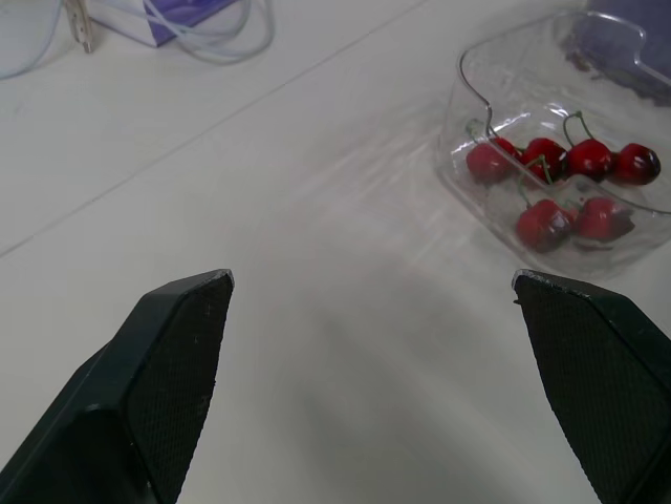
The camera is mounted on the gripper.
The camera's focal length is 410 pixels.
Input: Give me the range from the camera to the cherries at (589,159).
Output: It's 27.8 centimeters away.
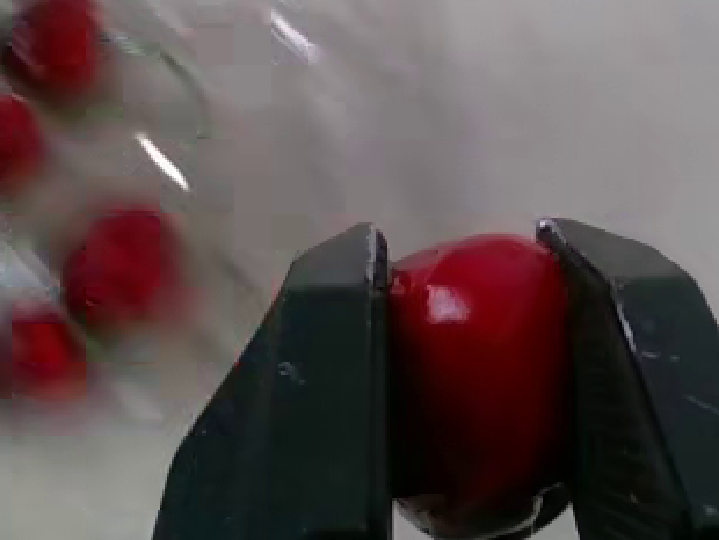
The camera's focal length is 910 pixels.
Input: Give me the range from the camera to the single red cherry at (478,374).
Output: It's 7.9 centimeters away.
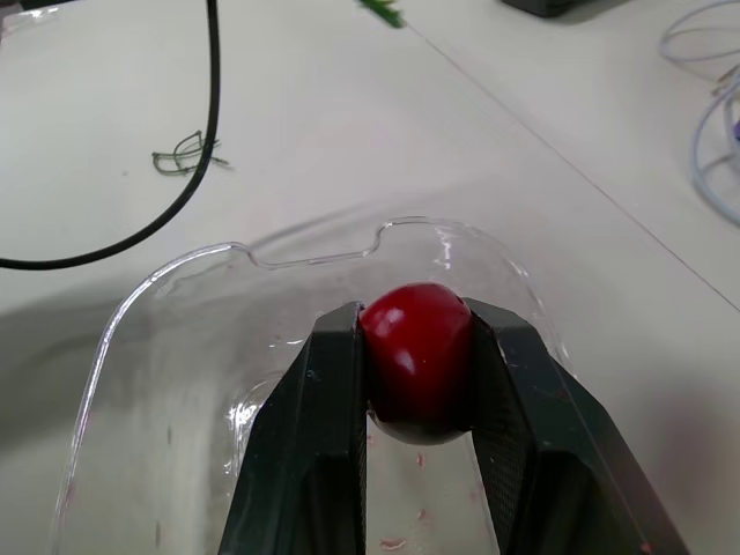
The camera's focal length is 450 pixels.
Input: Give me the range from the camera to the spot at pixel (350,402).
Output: It's 6.3 centimeters away.
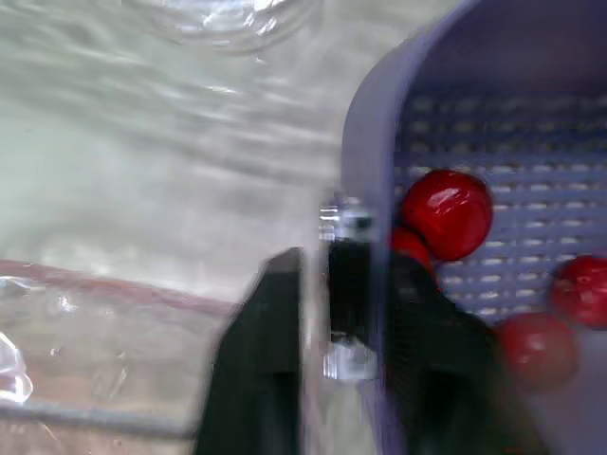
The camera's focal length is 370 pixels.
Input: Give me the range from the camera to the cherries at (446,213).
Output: It's 11.6 centimeters away.
